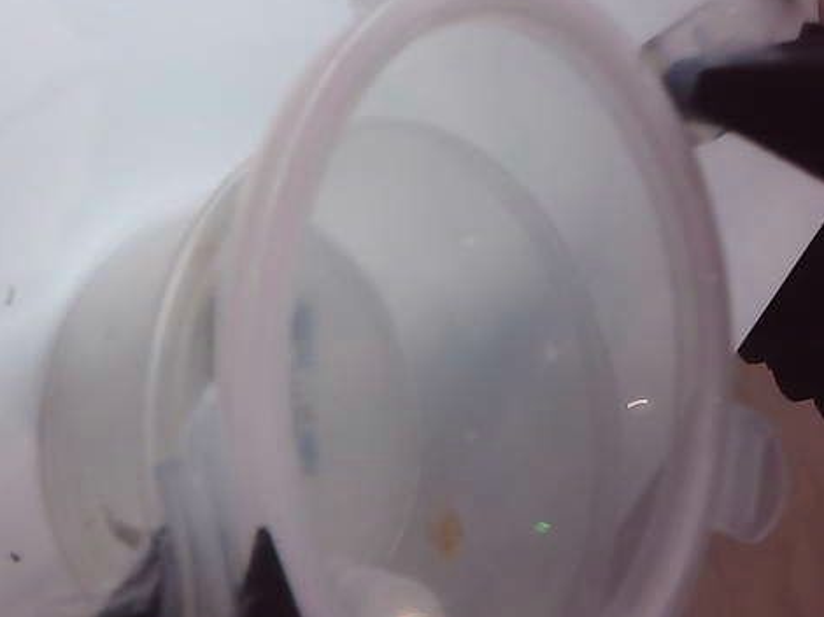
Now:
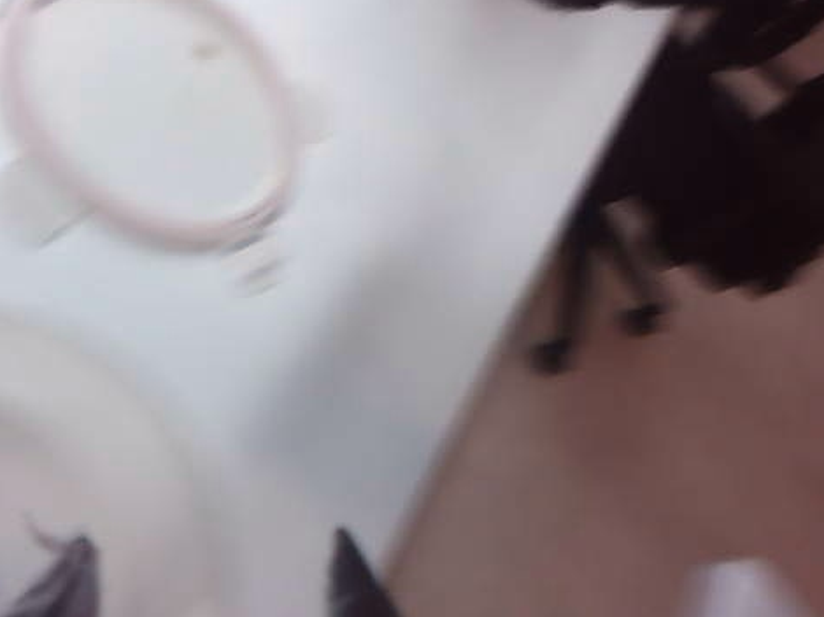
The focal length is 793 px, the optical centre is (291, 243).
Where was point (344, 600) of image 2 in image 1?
on the gripper
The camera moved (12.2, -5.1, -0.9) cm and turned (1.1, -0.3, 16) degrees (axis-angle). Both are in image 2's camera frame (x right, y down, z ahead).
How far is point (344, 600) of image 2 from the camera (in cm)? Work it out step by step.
Same point in image 1: it moves with the camera, so can't triangulate
Estimated depth ≈ 8.4 cm
